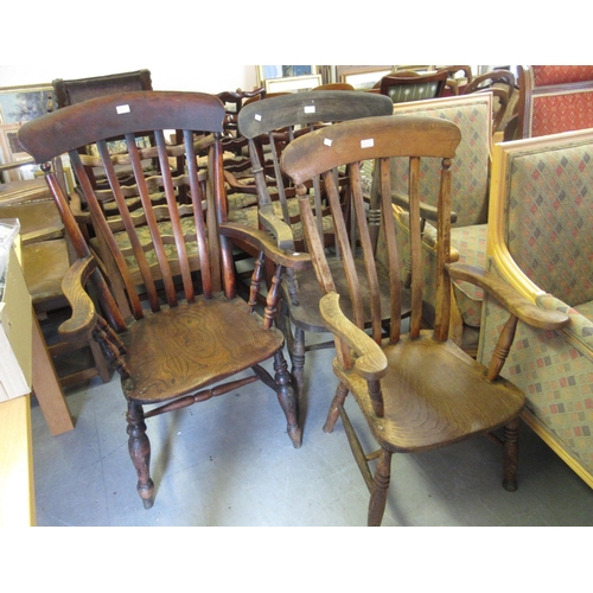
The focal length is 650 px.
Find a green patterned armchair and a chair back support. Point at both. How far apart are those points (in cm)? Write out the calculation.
Green patterned armchair: pixel (461, 204), depth ≈ 250.1 cm
Chair back support: pixel (144, 186), depth ≈ 186.9 cm
Gap across the image ≈ 106.8 cm
Depth gap = 250.1 − 186.9 = 63.2 cm
Total distance = √(gap across the image² + depth gap²) = √(106.8² + 63.2²) = 124.1 cm
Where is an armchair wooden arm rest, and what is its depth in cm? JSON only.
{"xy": [509, 297], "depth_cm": 162.6}
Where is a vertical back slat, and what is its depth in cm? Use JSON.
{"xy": [444, 256], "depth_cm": 180.7}
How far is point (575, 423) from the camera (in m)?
1.634
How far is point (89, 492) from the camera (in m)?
1.961
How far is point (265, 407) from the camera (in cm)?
225.6
